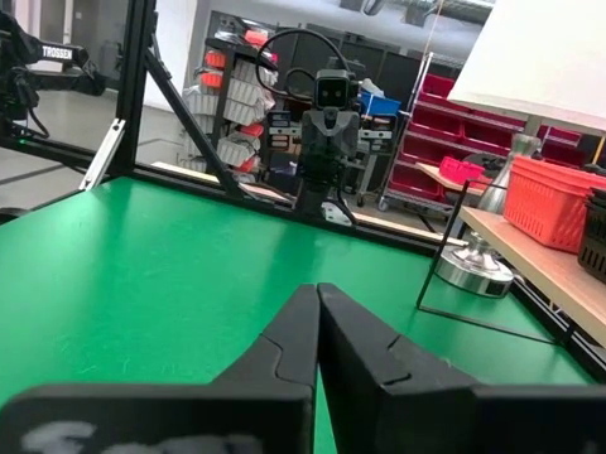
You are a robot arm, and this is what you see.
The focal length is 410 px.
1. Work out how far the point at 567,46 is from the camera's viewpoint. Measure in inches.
About 20.3 inches.
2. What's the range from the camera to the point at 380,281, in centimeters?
About 59.8 centimeters.
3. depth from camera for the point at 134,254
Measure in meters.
About 0.473 meters.
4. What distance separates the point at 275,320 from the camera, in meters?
About 0.080 meters.
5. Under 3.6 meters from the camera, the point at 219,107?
Yes.
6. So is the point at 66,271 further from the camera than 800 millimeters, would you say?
No.
